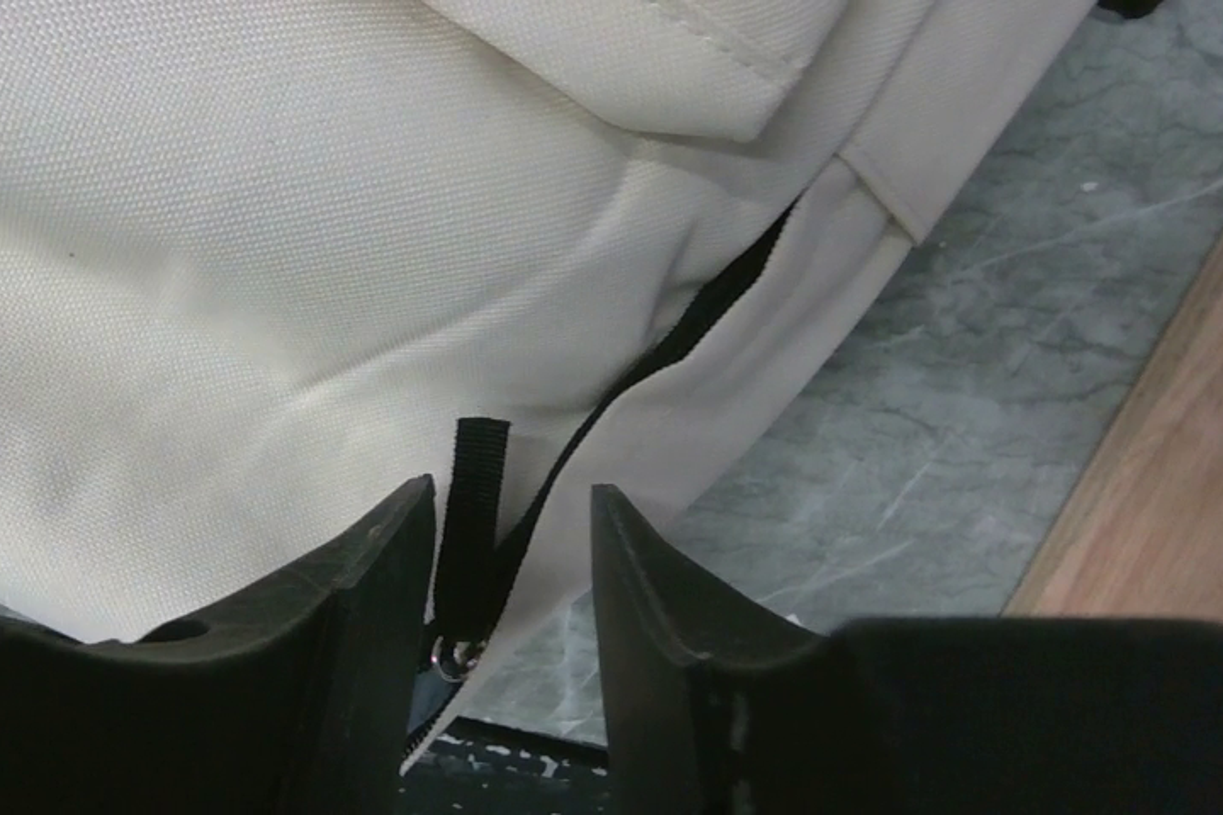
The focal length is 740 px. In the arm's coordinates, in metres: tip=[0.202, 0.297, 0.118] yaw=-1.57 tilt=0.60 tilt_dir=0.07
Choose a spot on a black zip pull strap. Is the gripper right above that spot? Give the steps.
Black zip pull strap: pixel (476, 491)
Where the gripper would land: (516, 466)
Error right in the picture ≈ -0.007 m
Error up in the picture ≈ -0.002 m
Picture right, in the arm's axes = (cos(yaw), sin(yaw)) = (cos(-1.57), sin(-1.57)) = (0.001, -1.000)
Picture up, in the arm's axes = (-sin(yaw), cos(yaw)) = (1.000, 0.001)
Move = error right * picture right + error up * picture up = -0.007 * (0.001, -1.000) + (-0.002) * (1.000, 0.001) = (-0.002, 0.007) m
Goal = tip + move = (0.202, 0.297) + (-0.002, 0.007) = (0.200, 0.304) m
Distance to move = sqrt((-0.002)^2 + 0.007^2) = 0.007 m
Lined up (within 0.02 m)? 0.007 < 0.02, so yes
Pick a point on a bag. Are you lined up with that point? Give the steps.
Bag: pixel (177, 255)
Where the gripper would land: (516, 466)
Error right in the picture ≈ -0.060 m
Error up in the picture ≈ 0.048 m
Picture right, in the arm's axes = (cos(yaw), sin(yaw)) = (cos(-1.57), sin(-1.57)) = (0.001, -1.000)
Picture up, in the arm's axes = (-sin(yaw), cos(yaw)) = (1.000, 0.001)
Move = error right * picture right + error up * picture up = -0.060 * (0.001, -1.000) + 0.048 * (1.000, 0.001) = (0.048, 0.060) m
Goal = tip + move = (0.202, 0.297) + (0.048, 0.060) = (0.250, 0.357) m
Distance to move = sqrt(0.048^2 + 0.060^2) = 0.077 m
Lined up (within 0.02 m)? 0.077 >= 0.02, so no
